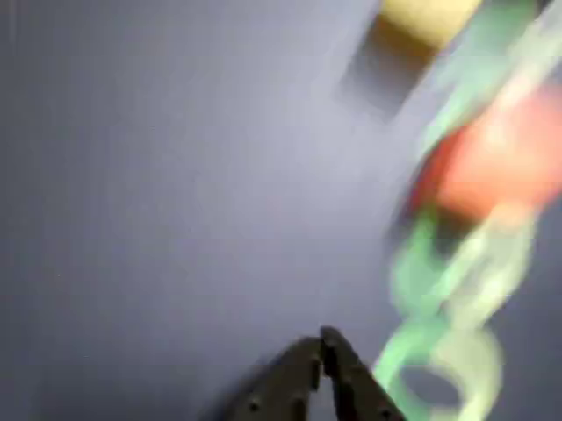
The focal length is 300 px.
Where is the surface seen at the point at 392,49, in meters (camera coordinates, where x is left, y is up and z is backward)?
(-0.043, 0.063, -0.116)

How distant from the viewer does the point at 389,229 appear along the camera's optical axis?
11.3 centimetres

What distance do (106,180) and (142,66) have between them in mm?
45

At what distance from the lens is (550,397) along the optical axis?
0.357 feet

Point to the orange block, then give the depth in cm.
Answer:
[492,172], 9.3 cm

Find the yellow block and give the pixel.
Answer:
(430, 16)

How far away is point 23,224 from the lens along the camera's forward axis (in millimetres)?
104

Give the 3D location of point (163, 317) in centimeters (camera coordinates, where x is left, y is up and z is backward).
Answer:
(3.9, -3.5, -10.4)

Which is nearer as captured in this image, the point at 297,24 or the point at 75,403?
the point at 75,403

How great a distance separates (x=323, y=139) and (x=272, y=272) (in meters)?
0.05

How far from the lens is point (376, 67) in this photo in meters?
0.12

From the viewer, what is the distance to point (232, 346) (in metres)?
0.10

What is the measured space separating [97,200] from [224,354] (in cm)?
6.9

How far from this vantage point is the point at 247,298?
10.7 cm

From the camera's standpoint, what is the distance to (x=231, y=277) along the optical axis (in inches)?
4.23

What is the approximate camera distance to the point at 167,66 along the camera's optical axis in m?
0.11

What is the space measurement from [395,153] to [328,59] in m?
0.04
